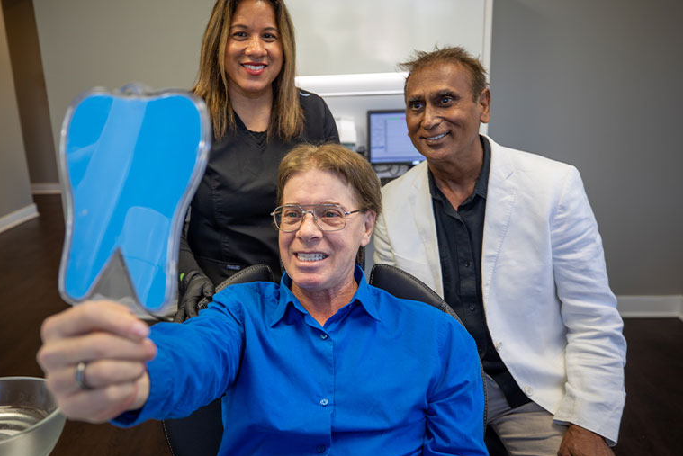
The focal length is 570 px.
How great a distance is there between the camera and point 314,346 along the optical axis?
1182mm

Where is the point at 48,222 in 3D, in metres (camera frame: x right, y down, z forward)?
(-3.24, -0.06, 6.25)

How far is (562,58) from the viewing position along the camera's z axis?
11.0 ft

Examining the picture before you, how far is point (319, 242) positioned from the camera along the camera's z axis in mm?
1199

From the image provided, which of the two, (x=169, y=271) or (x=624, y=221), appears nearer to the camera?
(x=169, y=271)

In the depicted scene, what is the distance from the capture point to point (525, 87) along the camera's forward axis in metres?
3.42

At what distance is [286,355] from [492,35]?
111 inches

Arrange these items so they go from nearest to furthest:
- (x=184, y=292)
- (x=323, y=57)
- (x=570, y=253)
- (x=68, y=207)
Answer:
(x=68, y=207) < (x=184, y=292) < (x=570, y=253) < (x=323, y=57)

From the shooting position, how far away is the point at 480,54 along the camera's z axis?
120 inches

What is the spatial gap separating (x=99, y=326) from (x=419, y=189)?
1272mm

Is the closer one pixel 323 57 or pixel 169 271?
pixel 169 271

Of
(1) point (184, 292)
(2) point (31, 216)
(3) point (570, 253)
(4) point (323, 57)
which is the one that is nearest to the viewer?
(1) point (184, 292)

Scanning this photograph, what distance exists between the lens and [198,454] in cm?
125

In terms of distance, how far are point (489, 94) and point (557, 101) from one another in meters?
1.95

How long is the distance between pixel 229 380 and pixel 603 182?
3.05 m

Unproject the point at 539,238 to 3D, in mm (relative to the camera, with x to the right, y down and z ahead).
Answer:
(549, 30, 1578)

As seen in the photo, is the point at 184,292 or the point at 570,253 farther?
the point at 570,253

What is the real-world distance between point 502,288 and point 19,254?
4.95 meters

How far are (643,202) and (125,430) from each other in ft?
10.4

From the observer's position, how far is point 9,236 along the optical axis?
5843 millimetres

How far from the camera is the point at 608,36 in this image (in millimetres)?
3310

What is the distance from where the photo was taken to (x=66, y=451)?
242 cm

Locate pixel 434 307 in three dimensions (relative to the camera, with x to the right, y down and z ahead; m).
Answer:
(0.22, 0.19, 1.33)
